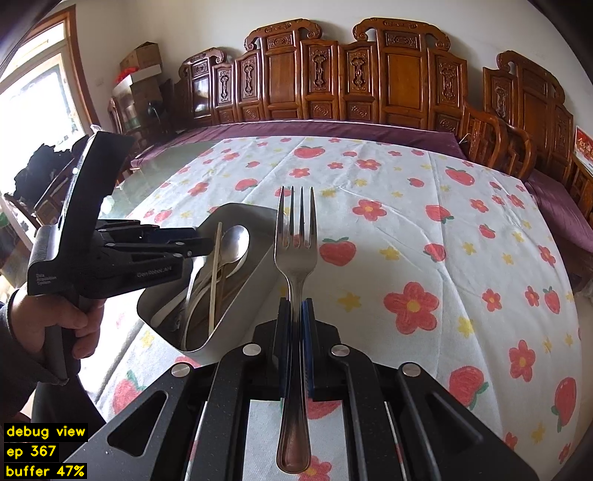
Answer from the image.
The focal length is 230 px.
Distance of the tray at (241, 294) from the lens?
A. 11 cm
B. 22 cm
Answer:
B
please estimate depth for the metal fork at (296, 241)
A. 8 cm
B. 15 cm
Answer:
B
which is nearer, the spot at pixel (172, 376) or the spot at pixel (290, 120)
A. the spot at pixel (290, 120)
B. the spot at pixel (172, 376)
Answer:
B
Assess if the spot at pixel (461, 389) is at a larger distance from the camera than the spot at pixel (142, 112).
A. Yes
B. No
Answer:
B
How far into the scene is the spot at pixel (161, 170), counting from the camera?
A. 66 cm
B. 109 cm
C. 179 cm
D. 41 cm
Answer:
A
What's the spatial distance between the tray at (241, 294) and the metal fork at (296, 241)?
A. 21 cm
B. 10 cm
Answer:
B
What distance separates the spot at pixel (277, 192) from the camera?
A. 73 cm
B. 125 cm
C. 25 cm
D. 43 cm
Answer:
D
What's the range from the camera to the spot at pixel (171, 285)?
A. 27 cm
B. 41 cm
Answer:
A
